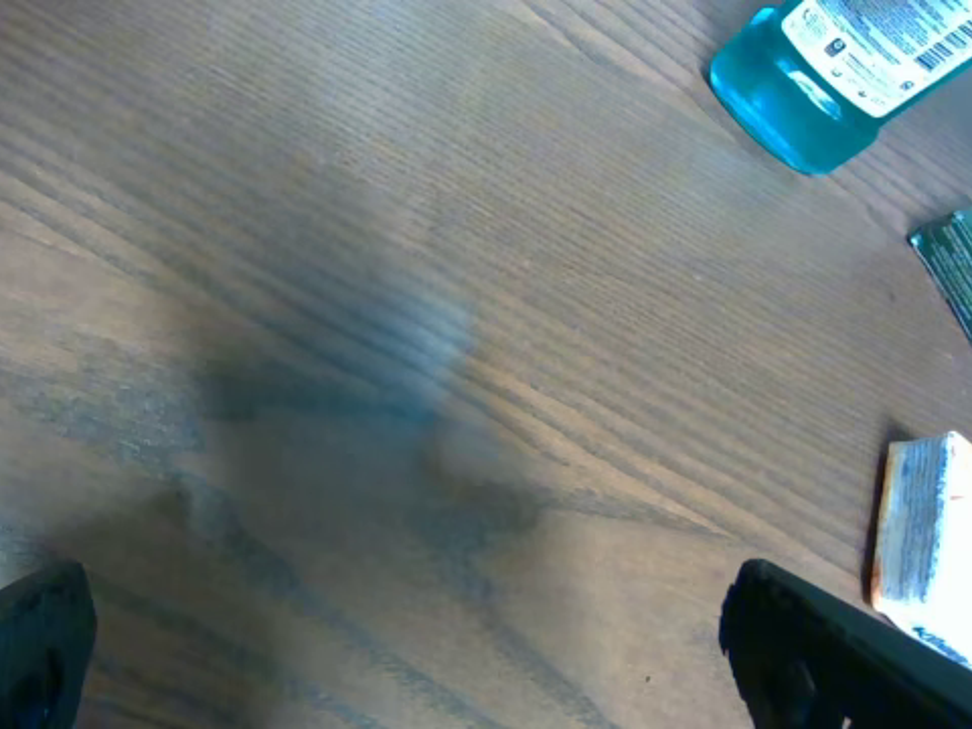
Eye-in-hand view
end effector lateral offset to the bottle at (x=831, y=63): 17.7 centimetres right
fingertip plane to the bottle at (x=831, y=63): 22.7 centimetres
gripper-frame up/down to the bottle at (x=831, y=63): 6.6 centimetres up
